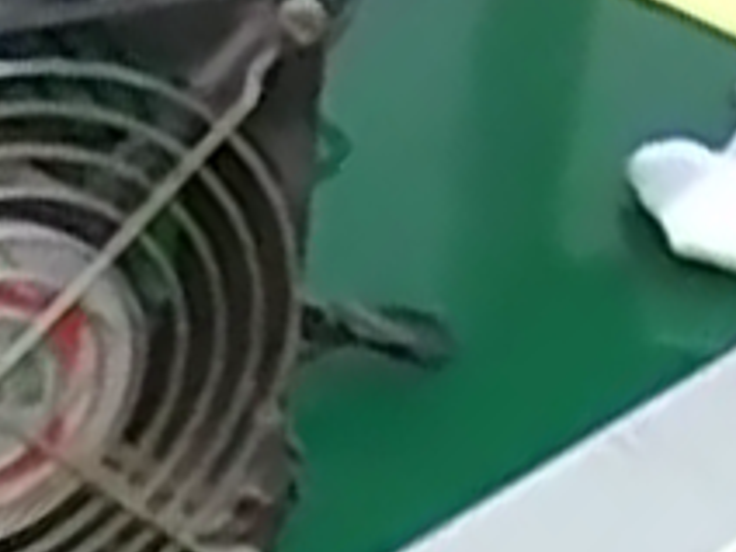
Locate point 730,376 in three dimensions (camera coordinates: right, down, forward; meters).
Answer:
(0.073, 0.020, 0.516)

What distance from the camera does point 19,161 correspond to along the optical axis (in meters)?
0.382

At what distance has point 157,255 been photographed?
402mm

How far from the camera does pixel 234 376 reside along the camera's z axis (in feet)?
1.377

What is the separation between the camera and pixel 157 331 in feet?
1.342

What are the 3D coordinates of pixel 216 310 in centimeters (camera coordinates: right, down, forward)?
(-2.4, 0.6, 41.2)

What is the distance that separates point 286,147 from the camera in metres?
0.404

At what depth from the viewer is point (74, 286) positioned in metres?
0.393

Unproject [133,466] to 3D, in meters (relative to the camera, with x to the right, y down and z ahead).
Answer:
(-0.039, 0.032, 0.425)

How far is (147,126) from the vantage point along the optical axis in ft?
1.269

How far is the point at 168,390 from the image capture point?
418 millimetres

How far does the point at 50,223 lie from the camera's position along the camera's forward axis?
1.270 feet
